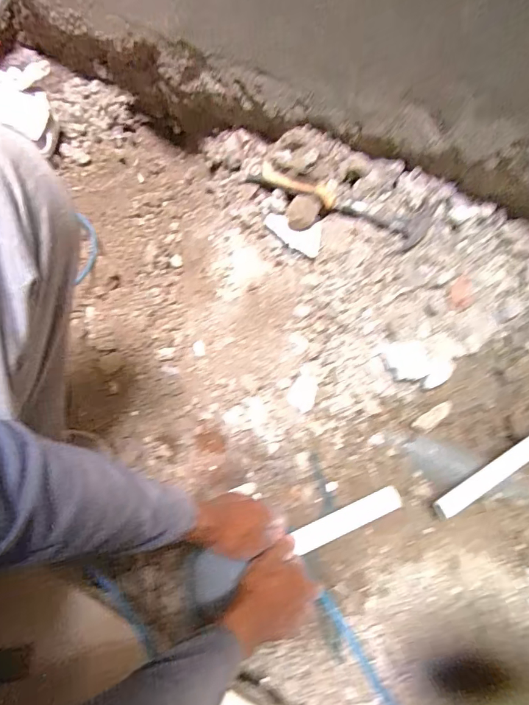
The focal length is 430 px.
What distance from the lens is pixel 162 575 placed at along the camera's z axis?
57.6 cm

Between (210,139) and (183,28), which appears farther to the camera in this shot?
(210,139)

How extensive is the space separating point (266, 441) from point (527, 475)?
40.8 centimetres

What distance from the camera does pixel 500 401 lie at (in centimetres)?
73.1

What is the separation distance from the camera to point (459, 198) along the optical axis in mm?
664

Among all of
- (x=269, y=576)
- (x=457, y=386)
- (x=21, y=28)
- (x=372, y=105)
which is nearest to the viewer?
(x=269, y=576)

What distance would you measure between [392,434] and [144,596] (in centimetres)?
41.5

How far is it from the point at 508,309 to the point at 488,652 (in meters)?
0.484

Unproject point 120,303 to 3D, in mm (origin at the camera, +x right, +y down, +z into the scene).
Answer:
(-233, -80, 694)

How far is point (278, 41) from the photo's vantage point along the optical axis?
0.579 m

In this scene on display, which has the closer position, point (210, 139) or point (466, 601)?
point (466, 601)

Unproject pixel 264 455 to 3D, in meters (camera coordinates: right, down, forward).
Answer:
(0.000, 0.156, 0.644)

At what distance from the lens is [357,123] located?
63.6 cm

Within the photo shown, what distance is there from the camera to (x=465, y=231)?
2.197 ft

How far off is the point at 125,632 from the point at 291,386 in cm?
36.8

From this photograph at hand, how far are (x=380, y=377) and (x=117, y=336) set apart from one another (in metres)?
0.411

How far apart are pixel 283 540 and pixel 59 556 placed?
1.023 ft

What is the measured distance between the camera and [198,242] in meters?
0.769

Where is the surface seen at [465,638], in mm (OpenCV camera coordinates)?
(249, 355, 529)

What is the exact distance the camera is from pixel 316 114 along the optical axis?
2.148ft

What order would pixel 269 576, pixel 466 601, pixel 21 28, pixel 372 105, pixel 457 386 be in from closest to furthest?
pixel 269 576 < pixel 466 601 < pixel 372 105 < pixel 457 386 < pixel 21 28

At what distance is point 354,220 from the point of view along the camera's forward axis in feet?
2.190

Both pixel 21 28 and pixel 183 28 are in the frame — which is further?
pixel 21 28
